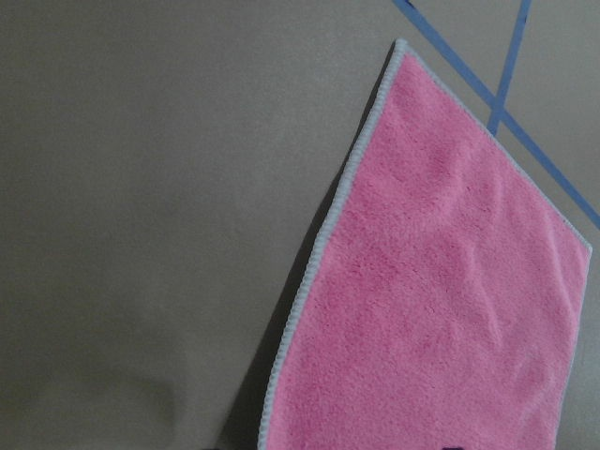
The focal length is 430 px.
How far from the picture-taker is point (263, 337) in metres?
0.189

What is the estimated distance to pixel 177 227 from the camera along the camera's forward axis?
0.171 metres

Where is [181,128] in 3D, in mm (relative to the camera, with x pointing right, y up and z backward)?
(-47, 39, -174)

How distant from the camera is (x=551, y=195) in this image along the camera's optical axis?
324 millimetres

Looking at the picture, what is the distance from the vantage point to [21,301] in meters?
0.142

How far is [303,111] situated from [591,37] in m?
0.320

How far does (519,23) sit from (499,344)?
0.226 m

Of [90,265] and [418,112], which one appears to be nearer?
[90,265]

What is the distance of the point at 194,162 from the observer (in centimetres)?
17.6

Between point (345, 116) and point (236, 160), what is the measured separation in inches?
2.61

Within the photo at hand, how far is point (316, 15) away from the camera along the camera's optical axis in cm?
21.3

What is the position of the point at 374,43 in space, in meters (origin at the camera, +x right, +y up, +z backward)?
(0.040, 0.098, -0.233)

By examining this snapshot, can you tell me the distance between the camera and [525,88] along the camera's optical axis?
31.2cm

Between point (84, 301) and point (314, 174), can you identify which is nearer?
point (84, 301)

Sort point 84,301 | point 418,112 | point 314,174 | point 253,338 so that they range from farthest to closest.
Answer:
point 418,112 > point 314,174 > point 253,338 > point 84,301

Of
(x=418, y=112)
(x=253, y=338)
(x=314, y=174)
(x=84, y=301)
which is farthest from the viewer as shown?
(x=418, y=112)

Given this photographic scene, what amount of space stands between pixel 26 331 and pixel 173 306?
0.160 ft

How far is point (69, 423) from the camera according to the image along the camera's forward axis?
0.484ft

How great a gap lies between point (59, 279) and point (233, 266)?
6.5 centimetres

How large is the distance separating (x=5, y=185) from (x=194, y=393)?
10.1 centimetres

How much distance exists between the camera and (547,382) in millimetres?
298

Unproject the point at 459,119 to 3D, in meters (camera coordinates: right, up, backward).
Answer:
(0.097, 0.066, -0.266)

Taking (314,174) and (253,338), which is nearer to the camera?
(253,338)
